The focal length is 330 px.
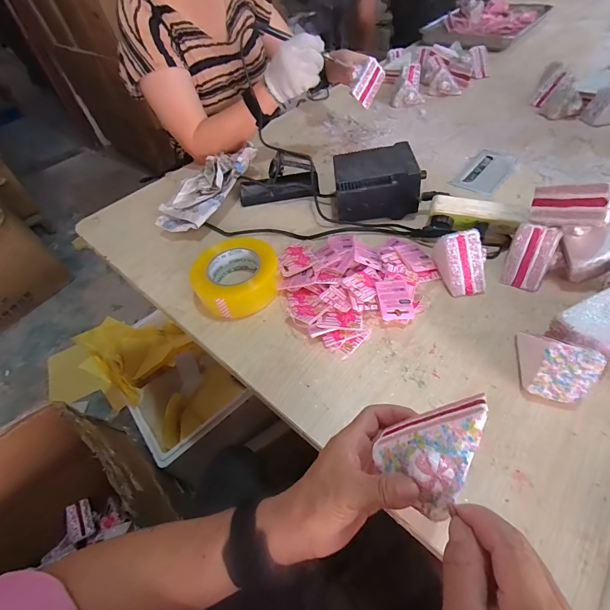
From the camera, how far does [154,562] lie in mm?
260

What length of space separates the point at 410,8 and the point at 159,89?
1.318 metres

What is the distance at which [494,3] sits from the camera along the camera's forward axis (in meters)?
1.503

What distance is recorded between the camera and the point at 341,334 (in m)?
0.447

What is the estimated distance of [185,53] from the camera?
0.762m

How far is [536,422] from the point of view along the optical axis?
0.359 metres

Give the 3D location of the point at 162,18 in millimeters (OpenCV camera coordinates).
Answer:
(-318, -640, 738)

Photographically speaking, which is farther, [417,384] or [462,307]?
[462,307]

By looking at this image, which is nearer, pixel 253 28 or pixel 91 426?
pixel 91 426

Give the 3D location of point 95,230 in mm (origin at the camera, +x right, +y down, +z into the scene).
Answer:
(-437, -155, 690)

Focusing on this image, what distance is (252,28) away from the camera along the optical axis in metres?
0.861

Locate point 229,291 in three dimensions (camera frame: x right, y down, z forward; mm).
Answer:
(-112, -21, 492)

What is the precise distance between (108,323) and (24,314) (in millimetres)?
775

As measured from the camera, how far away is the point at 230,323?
1.625ft

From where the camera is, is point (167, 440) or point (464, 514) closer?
point (464, 514)

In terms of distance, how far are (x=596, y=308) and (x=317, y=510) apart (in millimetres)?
375

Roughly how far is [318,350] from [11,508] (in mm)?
904

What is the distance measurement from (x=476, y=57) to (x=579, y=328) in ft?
3.518

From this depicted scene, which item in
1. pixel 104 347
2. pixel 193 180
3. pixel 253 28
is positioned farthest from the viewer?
pixel 104 347

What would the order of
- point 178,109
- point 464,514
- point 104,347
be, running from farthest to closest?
point 104,347 > point 178,109 > point 464,514

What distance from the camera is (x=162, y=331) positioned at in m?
1.190

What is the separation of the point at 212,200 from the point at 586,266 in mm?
614

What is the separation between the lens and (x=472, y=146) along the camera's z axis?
2.502ft
